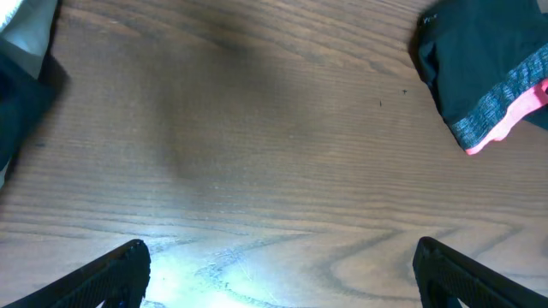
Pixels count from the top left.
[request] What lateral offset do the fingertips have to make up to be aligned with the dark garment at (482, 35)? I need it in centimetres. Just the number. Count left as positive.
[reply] -24.4
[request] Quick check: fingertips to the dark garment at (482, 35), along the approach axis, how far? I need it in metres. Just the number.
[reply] 0.285
